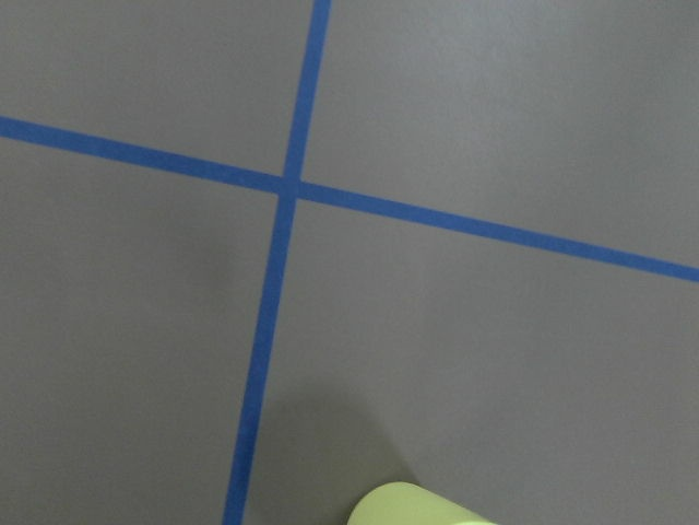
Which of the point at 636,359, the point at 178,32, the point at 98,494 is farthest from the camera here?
the point at 636,359

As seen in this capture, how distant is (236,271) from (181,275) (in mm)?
27

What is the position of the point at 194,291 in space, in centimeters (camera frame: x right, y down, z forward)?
(-7.8, 1.3, 25.4)

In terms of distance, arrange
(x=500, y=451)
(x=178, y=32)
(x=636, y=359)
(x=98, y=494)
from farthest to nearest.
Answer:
(x=636, y=359)
(x=500, y=451)
(x=178, y=32)
(x=98, y=494)

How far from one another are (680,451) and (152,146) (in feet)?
1.216

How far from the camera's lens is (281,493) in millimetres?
260

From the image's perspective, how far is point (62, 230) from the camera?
0.240 m

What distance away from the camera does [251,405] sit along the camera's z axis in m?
0.258

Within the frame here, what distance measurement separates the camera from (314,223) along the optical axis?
0.897ft

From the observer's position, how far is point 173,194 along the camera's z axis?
254 mm

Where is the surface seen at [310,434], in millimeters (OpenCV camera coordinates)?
(-21, 88, 266)

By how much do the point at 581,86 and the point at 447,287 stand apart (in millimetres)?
161

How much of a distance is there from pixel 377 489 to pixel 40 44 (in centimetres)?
28.0

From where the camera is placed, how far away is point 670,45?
350mm

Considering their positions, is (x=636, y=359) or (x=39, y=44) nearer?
(x=39, y=44)

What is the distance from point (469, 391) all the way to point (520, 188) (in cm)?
12.5

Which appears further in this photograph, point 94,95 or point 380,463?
point 380,463

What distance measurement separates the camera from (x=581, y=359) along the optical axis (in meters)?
0.314

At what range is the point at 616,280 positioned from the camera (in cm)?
32.5

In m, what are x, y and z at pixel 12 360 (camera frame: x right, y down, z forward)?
(-0.154, 0.043, 0.231)

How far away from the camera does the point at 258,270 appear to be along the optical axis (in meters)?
0.264

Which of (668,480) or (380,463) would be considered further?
(668,480)

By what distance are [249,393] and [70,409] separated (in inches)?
3.23
